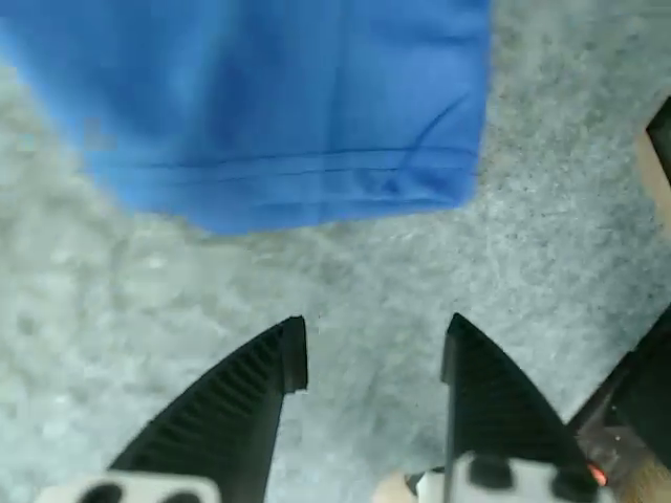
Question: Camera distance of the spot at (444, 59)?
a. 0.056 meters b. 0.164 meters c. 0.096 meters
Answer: b.

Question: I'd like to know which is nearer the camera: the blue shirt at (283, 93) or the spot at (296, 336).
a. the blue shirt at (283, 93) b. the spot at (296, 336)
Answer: b.

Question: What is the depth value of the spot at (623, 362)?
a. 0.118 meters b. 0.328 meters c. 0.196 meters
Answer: c.

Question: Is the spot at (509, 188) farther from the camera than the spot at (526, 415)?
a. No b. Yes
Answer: b.

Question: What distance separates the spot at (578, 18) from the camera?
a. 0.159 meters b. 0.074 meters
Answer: a.

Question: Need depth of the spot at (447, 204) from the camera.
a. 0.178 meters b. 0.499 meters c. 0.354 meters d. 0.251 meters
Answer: a.

